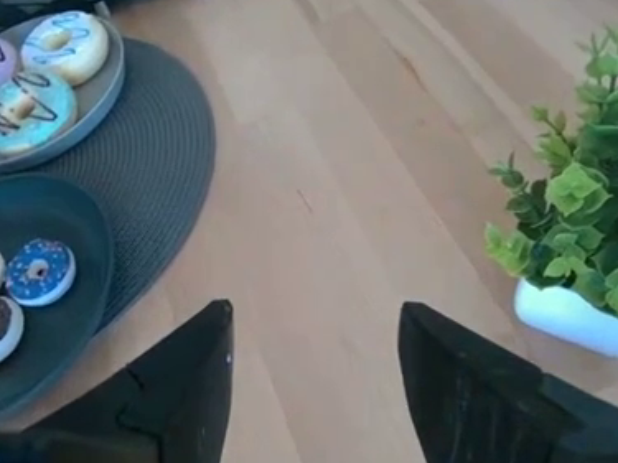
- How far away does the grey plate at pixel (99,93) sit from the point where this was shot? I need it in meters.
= 0.455
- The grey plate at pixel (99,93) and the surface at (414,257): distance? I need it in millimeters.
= 305
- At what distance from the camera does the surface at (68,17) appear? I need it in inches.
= 19.3
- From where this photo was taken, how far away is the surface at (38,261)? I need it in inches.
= 13.9
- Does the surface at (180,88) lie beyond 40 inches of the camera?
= No.
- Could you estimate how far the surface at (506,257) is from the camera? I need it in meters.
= 0.232
